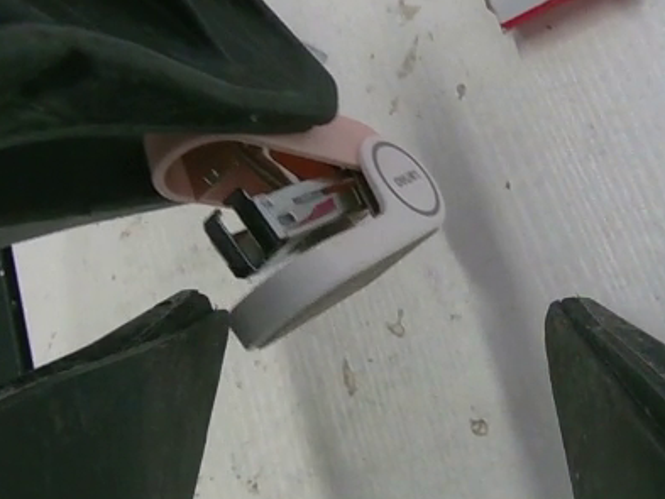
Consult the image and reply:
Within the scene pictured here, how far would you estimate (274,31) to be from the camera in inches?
5.67

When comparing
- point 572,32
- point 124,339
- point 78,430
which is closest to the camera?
point 78,430

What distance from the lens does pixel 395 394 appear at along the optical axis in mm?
218

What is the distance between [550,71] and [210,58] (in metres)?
0.105

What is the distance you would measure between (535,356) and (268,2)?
0.149 metres

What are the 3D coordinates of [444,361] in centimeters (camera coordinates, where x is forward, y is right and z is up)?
(20.9, 3.2, -3.2)

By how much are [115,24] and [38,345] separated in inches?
9.76

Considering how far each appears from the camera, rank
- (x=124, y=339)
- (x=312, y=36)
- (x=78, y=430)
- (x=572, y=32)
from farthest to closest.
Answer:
(x=312, y=36)
(x=572, y=32)
(x=124, y=339)
(x=78, y=430)

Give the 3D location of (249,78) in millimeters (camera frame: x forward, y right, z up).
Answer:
(130, -14, 30)

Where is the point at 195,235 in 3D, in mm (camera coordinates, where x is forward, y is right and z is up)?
(270, -49, 5)

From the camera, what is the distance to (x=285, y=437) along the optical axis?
9.56 inches

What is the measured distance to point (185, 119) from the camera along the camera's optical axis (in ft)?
0.378

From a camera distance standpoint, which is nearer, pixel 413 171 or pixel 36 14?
pixel 36 14

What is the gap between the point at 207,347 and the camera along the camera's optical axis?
0.472 ft

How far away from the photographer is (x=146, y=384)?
0.361 ft

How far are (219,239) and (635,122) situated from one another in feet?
0.356

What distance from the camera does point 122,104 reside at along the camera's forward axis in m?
0.099

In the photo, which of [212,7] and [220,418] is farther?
[220,418]

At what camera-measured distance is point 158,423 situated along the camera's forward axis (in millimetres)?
115

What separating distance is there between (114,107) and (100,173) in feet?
0.138

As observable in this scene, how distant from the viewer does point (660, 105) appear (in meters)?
0.175

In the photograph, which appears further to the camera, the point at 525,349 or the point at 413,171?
the point at 525,349

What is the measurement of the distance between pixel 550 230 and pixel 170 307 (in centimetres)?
10.5
